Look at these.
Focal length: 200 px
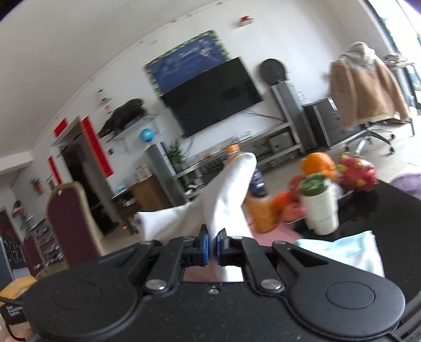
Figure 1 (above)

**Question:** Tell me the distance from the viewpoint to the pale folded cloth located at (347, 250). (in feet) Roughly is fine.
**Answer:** It's 1 foot away.

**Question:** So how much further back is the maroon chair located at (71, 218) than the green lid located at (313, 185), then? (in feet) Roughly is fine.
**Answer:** That's about 1 foot.

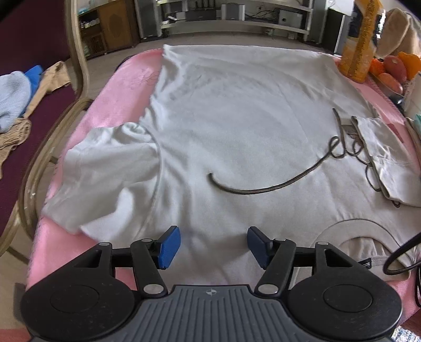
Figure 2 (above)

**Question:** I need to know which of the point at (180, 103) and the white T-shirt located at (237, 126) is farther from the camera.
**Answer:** The point at (180, 103), it's more distant.

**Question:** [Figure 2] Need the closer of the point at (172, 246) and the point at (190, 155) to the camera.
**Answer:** The point at (172, 246) is closest.

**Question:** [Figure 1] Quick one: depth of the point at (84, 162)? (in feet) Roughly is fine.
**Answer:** 10 feet or so.

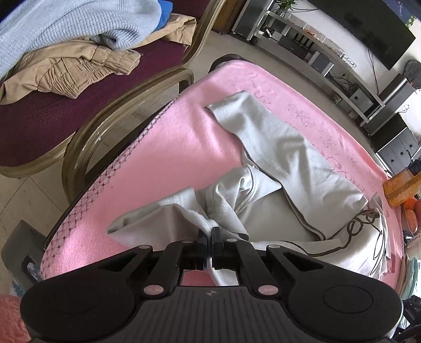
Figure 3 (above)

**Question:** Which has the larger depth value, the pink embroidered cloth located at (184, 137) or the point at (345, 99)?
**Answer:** The farther one is the point at (345, 99).

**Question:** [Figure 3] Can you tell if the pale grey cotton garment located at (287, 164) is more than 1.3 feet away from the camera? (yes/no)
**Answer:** no

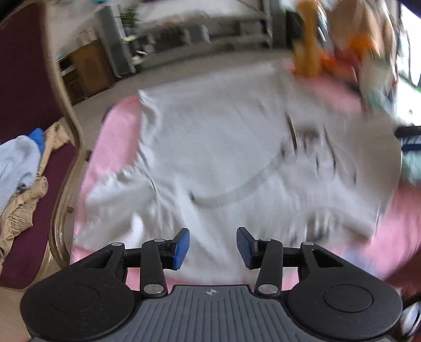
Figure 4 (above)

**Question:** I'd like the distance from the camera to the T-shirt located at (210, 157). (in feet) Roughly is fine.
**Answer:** 1 foot or so.

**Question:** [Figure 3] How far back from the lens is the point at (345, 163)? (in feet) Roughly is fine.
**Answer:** Depth: 1 foot.

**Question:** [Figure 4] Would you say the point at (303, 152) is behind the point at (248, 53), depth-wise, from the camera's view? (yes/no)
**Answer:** no

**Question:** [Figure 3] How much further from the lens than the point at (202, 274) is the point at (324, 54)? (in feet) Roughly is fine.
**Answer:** That's about 4 feet.

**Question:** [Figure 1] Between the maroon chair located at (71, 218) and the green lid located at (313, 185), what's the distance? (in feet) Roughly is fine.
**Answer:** It comes to 3 feet.

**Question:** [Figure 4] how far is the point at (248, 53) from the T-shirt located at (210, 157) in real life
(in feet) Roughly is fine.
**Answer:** Straight line: 7 feet.

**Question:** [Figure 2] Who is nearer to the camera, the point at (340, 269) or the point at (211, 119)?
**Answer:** The point at (340, 269) is the nearer one.

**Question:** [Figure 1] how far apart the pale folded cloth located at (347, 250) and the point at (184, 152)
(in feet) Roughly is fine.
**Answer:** Close to 8 feet.

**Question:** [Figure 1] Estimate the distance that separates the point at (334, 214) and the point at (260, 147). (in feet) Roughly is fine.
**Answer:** Roughly 7 feet.

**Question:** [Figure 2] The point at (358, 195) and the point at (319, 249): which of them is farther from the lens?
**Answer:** The more distant is the point at (358, 195).

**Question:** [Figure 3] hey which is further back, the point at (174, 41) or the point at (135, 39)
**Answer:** The point at (174, 41).

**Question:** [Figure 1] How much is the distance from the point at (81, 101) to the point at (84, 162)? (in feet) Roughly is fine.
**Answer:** Looks like 4 feet.

